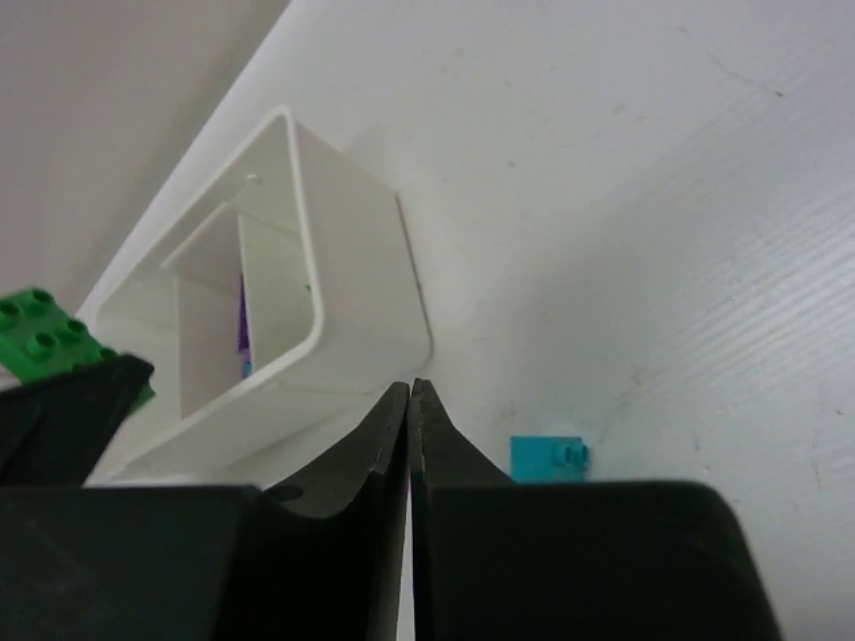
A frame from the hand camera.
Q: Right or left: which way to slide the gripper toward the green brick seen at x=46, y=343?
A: Measured against the claw, the green brick seen at x=46, y=343 lies left.
